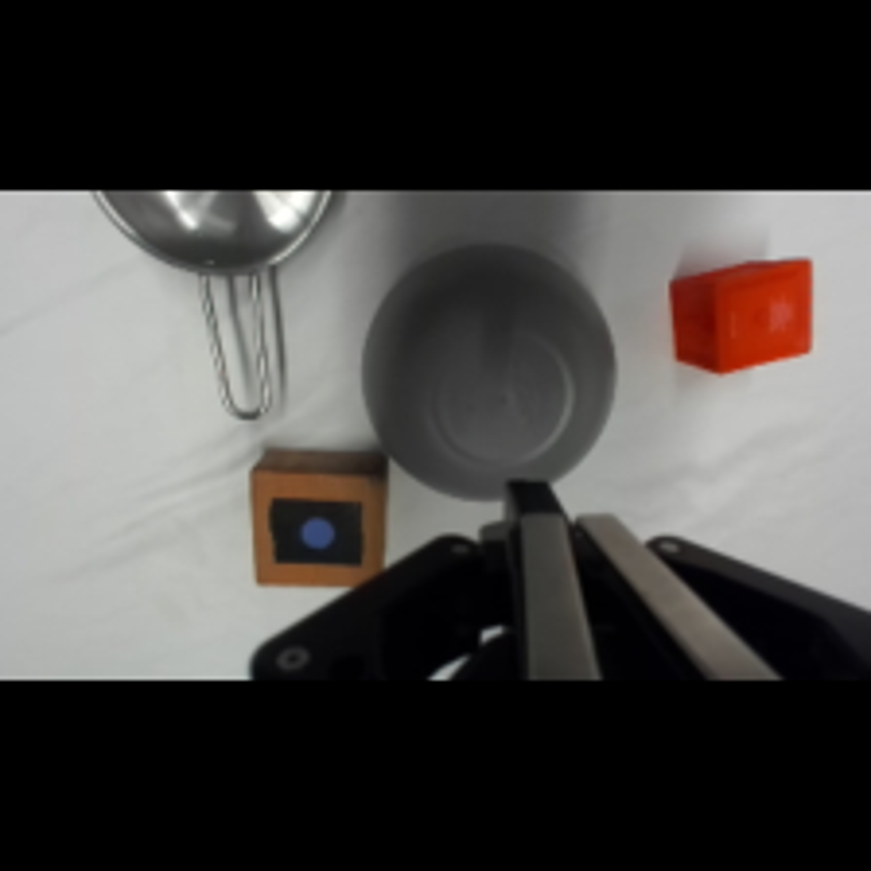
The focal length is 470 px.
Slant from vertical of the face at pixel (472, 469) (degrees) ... 70
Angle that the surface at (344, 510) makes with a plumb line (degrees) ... 90
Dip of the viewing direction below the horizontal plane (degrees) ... 73
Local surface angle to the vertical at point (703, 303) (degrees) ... 1
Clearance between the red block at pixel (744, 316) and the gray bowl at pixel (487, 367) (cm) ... 5.7
